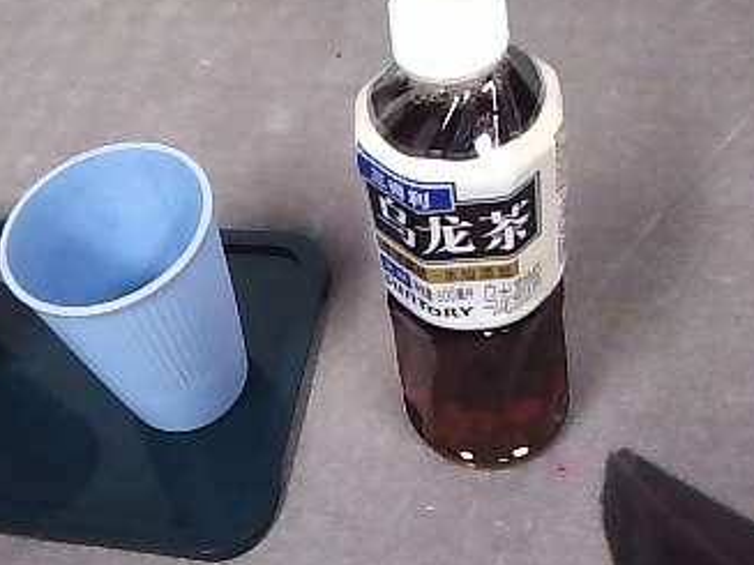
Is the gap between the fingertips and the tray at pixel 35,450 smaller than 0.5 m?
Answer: Yes.
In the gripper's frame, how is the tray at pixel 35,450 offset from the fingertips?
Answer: 0.093 m to the left, then 0.176 m down, then 0.281 m forward.
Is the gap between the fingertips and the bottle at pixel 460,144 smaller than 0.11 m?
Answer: No.
